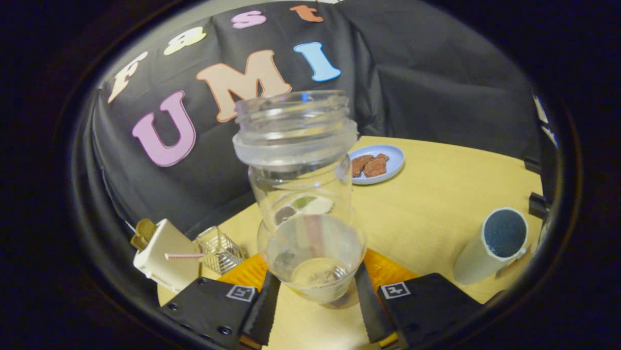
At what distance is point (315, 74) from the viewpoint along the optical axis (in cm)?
64.3

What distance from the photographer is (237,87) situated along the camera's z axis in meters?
0.52

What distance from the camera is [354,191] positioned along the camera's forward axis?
40.2cm

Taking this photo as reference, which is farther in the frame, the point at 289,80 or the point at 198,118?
the point at 289,80

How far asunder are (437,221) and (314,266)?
0.28 metres

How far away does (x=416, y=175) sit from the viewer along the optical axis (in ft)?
1.22

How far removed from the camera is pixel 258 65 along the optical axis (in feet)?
1.71

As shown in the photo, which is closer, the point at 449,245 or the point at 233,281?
the point at 233,281

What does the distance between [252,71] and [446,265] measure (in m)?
0.86

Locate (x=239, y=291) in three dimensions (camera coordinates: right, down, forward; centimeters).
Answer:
(-3.9, 7.0, 6.1)

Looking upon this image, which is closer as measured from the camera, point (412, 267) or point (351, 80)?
point (412, 267)

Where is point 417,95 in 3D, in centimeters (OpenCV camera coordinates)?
(61.5, -54.8, 72.3)

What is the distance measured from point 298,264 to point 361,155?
51.0 cm

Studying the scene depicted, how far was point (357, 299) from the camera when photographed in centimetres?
17.0

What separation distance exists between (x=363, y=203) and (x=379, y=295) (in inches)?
12.10

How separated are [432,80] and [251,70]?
36.30 inches

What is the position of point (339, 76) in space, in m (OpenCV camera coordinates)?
(0.135, -0.576, 0.697)

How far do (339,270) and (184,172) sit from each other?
2.208 ft

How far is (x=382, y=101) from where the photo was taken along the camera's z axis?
859 mm

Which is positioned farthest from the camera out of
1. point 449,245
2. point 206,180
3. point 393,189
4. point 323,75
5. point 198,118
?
point 323,75

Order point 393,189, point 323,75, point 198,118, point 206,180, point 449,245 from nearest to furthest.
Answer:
1. point 449,245
2. point 393,189
3. point 198,118
4. point 206,180
5. point 323,75

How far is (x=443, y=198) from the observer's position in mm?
271

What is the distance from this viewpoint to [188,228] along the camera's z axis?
560 mm
